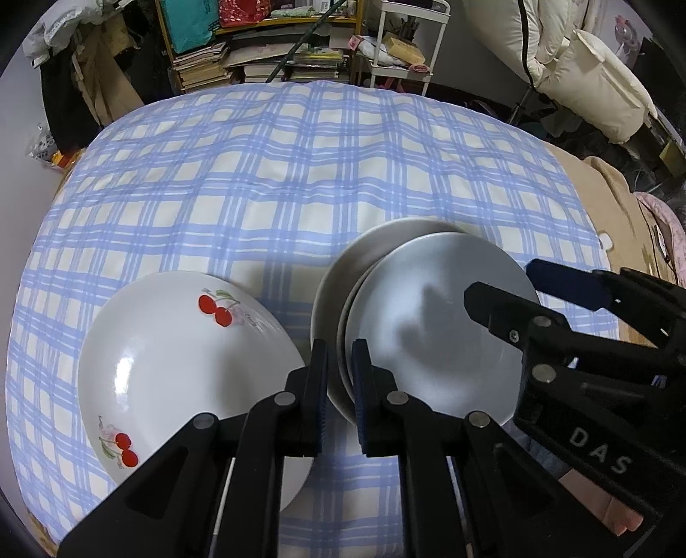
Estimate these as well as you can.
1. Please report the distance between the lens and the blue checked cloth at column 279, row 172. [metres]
0.239 metres.
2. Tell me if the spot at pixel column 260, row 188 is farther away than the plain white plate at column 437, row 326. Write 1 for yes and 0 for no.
1
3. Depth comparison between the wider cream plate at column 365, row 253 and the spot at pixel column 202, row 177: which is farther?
The spot at pixel column 202, row 177.
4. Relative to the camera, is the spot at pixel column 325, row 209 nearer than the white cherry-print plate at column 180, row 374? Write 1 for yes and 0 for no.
0
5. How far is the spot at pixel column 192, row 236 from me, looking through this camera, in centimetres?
20.1 centimetres.
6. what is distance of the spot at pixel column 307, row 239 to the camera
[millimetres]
211 millimetres.
